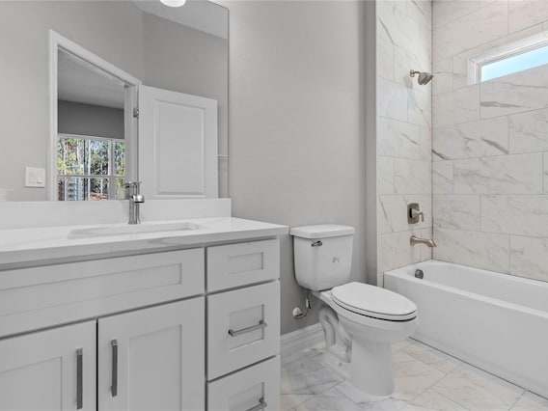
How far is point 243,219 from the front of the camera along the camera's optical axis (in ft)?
5.19

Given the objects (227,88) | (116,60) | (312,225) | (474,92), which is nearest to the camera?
(116,60)

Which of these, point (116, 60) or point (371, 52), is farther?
point (371, 52)

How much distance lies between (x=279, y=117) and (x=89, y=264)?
1.34 meters

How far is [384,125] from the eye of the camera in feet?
7.34

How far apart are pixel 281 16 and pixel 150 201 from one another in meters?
1.36

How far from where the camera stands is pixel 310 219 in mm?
1968

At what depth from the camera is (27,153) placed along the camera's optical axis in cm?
117

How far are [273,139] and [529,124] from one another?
1817 millimetres

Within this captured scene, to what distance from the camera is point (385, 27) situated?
224 cm

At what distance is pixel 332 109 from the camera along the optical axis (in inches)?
81.9

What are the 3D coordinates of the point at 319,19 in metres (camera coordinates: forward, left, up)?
(2.01, -0.31, 1.26)

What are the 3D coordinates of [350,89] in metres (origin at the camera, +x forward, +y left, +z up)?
(2.18, -0.57, 0.86)

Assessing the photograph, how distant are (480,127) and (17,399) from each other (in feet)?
9.64

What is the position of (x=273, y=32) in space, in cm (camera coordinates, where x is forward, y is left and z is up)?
(180, 0, 104)

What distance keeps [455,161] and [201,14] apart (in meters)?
2.21

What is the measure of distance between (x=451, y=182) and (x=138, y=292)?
2561 mm

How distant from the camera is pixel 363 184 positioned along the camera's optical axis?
2.26 m

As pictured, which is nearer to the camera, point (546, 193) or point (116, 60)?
point (116, 60)

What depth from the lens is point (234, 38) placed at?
5.42 ft

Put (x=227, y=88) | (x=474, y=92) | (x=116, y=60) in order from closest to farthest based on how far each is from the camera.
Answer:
(x=116, y=60) → (x=227, y=88) → (x=474, y=92)

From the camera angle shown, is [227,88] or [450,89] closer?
[227,88]

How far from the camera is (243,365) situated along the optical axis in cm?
107
